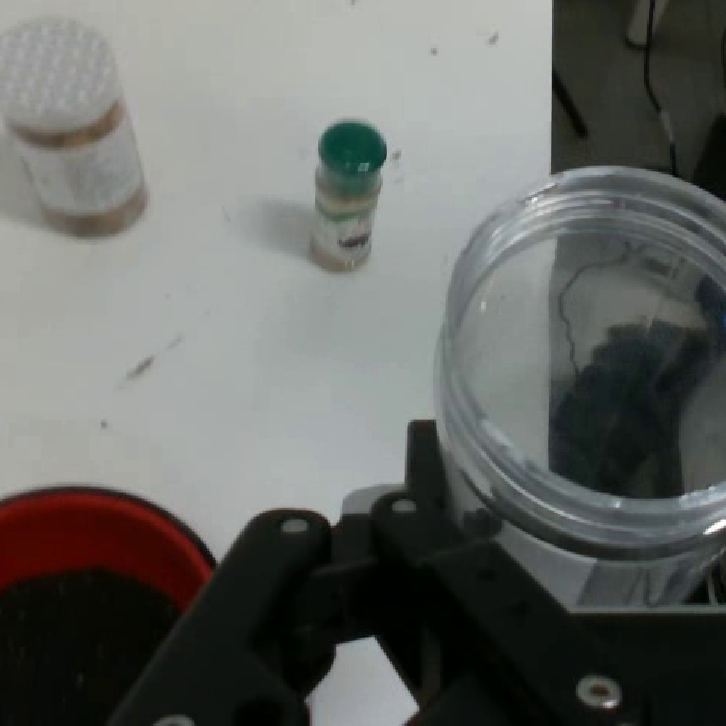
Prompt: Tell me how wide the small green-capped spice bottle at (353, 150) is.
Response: 3.4 centimeters

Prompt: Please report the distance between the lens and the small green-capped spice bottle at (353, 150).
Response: 48.7 centimeters

